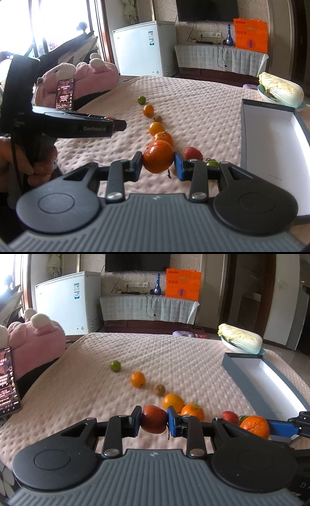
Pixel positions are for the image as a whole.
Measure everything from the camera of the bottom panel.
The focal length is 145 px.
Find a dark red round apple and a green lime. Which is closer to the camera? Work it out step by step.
Dark red round apple: pixel (154, 418), depth ≈ 13.5 cm
Green lime: pixel (115, 365), depth ≈ 33.5 cm
Compare the depths: 13.5 < 33.5
Closer to the camera: dark red round apple
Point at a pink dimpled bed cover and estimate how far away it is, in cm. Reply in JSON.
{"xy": [77, 393], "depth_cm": 26.9}
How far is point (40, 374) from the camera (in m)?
0.29
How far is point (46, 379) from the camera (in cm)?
29.4
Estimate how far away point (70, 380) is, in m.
0.30
